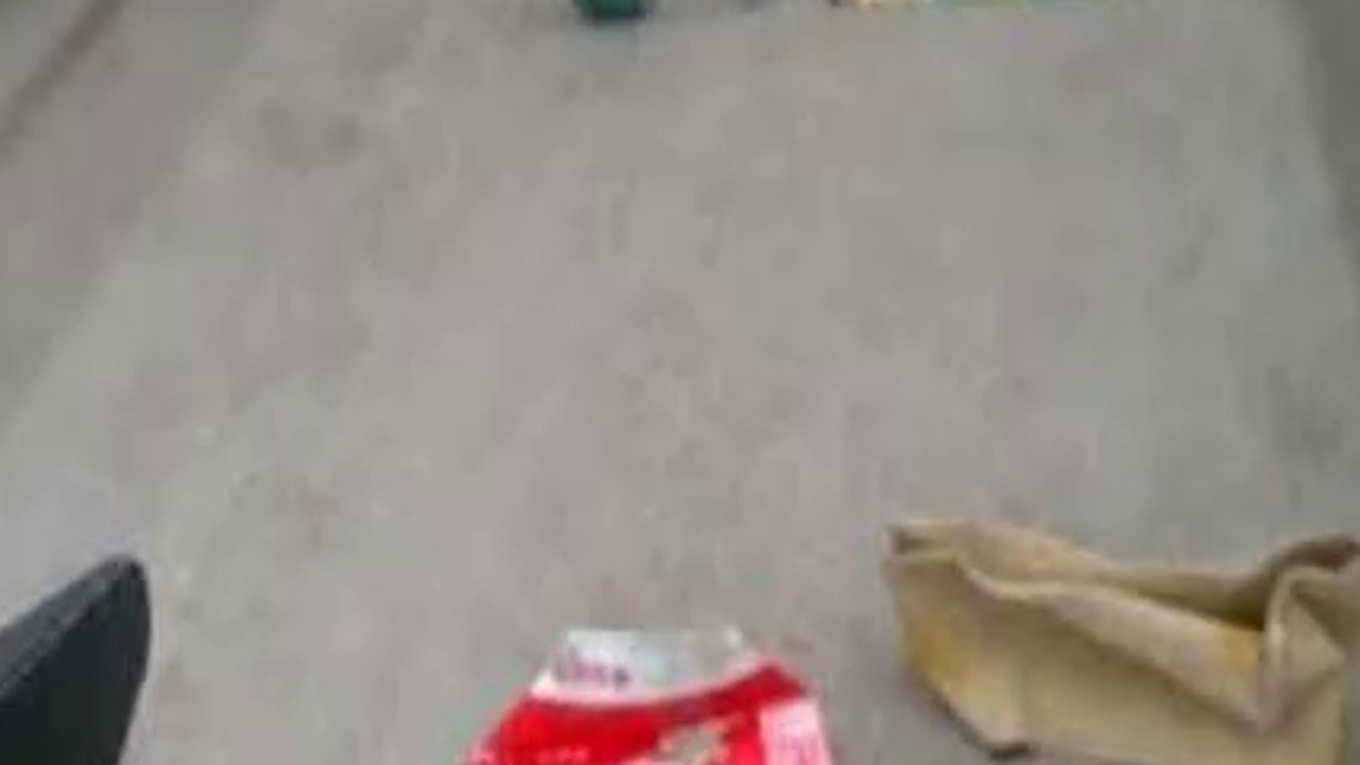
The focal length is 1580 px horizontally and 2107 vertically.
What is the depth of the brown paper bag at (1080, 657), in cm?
59.8
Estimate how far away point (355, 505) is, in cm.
81.9
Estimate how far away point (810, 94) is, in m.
1.033
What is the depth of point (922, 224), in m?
0.909
